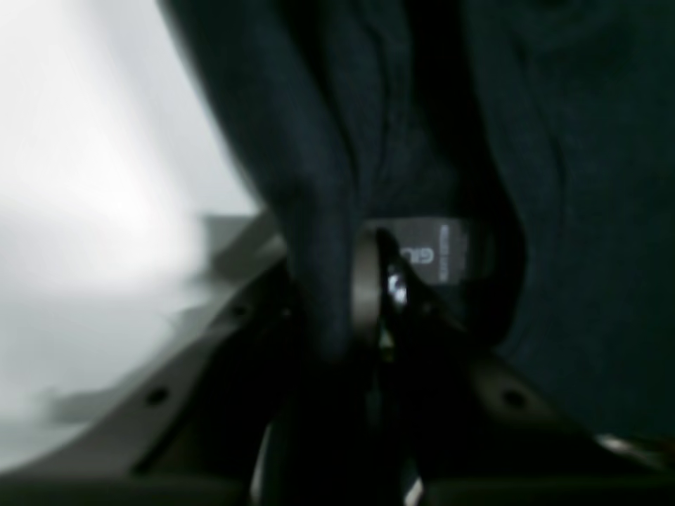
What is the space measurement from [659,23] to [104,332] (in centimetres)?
21.5

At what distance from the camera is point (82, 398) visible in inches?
4.68

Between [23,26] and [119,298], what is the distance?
2.75 inches

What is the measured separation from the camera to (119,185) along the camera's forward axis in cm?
10.1

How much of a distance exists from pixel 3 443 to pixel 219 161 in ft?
0.371

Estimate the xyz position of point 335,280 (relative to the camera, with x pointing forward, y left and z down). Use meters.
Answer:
(0.091, 0.000, 0.006)

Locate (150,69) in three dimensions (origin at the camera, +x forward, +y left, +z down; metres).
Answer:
(0.095, 0.046, -0.046)

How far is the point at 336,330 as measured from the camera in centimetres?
9.1

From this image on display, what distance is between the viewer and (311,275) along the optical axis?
0.299 ft

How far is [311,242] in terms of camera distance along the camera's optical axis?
3.61 inches

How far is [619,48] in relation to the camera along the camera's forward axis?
0.442 feet

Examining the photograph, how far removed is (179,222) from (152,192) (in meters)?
0.011

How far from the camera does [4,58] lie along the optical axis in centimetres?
8.7

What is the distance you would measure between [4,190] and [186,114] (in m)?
0.049

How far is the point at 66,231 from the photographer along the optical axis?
0.102m

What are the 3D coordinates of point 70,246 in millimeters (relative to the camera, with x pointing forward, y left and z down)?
(104, 73, -2)

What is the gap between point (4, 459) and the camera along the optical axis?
0.120 m

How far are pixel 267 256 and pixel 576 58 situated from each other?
124 millimetres
